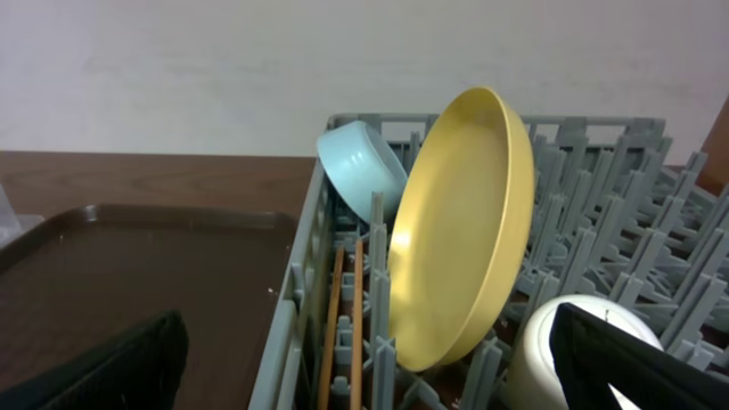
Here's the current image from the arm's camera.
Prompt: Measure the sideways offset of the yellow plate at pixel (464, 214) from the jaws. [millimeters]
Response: 75 millimeters right

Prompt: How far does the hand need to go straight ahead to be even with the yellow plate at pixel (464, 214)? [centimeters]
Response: 17.6 centimeters

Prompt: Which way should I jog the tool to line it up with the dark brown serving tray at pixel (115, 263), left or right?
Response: left

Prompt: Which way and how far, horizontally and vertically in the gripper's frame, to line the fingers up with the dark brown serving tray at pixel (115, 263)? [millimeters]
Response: 253 millimeters left / 141 millimeters down

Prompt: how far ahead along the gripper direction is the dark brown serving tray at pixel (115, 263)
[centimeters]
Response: 24.3 centimeters

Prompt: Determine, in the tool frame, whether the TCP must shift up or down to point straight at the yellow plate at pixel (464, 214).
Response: down

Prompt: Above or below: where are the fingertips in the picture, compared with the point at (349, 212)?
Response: below

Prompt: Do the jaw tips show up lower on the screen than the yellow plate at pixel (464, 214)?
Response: yes

